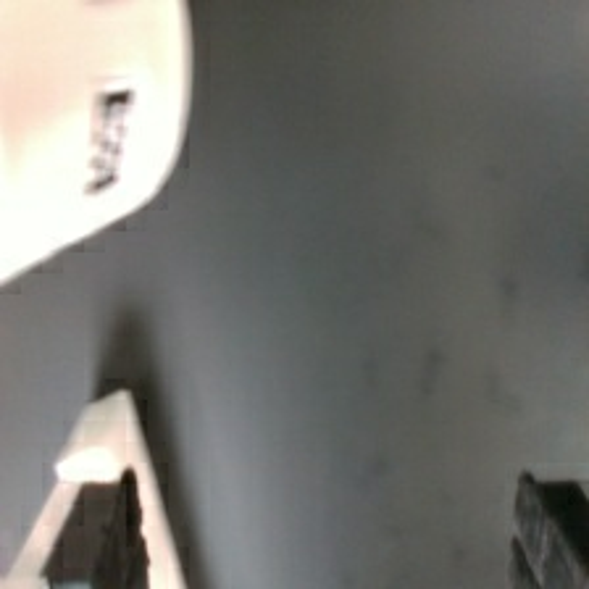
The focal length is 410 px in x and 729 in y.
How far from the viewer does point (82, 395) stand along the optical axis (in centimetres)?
21.0

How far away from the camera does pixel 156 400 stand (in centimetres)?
21.0

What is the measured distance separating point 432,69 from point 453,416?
0.320 feet

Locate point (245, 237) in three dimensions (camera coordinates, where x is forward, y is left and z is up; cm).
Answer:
(19.3, 2.5, 1.4)

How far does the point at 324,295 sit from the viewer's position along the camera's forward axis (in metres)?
0.198

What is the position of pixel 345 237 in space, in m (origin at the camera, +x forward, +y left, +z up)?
(0.192, -0.022, 0.014)

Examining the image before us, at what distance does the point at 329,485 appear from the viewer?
21.9 centimetres

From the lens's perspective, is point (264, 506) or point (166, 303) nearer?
point (166, 303)

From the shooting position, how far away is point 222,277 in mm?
197

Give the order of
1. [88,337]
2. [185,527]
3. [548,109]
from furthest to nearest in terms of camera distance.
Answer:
[185,527] > [88,337] > [548,109]

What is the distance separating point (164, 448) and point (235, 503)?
41mm

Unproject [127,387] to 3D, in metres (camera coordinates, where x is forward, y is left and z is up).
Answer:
(0.209, 0.086, -0.028)

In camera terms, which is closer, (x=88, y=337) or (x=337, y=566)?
(x=88, y=337)

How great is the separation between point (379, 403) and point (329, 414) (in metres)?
0.025

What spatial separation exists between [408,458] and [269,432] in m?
0.073

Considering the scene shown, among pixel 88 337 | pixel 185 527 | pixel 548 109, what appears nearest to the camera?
pixel 548 109

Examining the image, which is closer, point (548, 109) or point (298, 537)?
point (548, 109)

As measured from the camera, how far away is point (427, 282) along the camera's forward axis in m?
0.196

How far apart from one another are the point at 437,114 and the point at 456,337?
6.2 cm

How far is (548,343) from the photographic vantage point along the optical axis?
0.202 m

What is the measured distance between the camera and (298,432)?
0.699ft

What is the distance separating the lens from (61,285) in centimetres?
19.8

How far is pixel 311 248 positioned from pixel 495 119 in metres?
0.086
